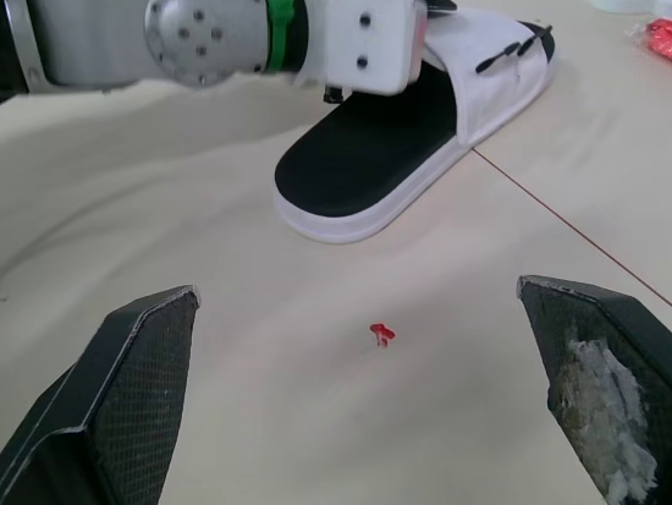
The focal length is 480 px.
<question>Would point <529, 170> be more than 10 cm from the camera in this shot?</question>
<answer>Yep.</answer>
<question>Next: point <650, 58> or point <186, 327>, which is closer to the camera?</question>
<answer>Looks like point <186, 327>.</answer>
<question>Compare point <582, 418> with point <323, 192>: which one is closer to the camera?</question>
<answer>Closer: point <582, 418></answer>
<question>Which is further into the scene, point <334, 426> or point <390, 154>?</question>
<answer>Point <390, 154>, I'd say.</answer>
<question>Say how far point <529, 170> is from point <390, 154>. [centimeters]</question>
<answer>Just about 9.8 cm.</answer>
